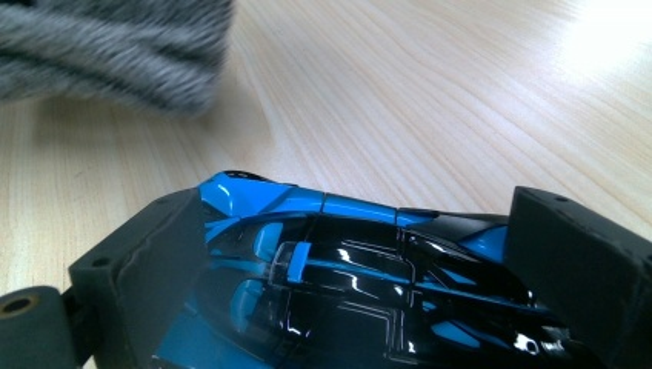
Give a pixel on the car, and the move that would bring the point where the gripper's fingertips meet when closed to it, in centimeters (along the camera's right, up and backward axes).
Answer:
(346,260), offset (-0.3, -1.3, 2.5)

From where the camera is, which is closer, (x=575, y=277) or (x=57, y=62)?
(x=575, y=277)

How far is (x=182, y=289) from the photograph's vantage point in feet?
0.243

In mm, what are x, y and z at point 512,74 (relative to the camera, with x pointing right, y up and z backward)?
(108, 63, -192)

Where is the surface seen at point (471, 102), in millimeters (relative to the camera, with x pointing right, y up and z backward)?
(78, 44, -178)

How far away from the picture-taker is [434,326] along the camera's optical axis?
3.17 inches

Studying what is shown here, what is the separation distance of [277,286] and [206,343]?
0.020 metres

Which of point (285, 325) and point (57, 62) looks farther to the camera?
point (57, 62)

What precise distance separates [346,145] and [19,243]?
0.140 m

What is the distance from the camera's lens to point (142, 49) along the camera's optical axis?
0.391 ft

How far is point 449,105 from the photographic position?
17.6cm

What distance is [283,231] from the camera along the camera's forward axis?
0.341ft

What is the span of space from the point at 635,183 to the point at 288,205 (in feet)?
0.492

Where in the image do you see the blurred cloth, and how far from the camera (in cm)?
(116, 46), 11.7 cm

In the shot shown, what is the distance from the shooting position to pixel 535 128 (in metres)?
0.165

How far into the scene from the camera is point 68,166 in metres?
0.155

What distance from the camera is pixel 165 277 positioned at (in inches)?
2.64

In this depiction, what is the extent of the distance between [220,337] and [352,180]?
87 millimetres

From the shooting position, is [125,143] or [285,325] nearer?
[285,325]
